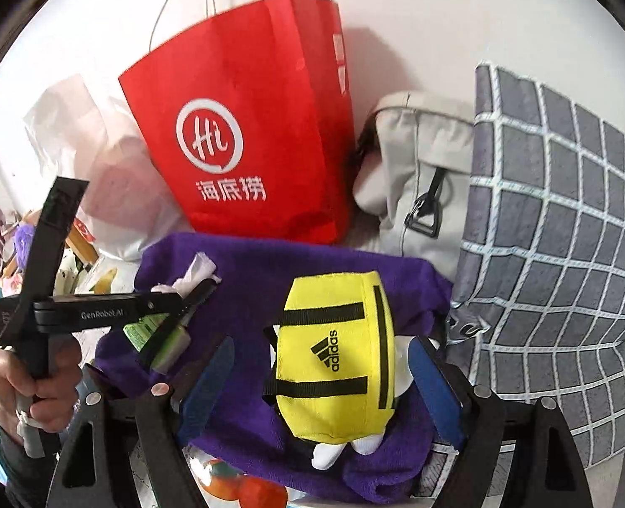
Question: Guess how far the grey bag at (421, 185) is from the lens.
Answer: About 20.7 centimeters

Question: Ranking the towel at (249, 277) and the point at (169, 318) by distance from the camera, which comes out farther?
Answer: The towel at (249, 277)

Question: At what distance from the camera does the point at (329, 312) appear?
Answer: About 16.0 centimeters

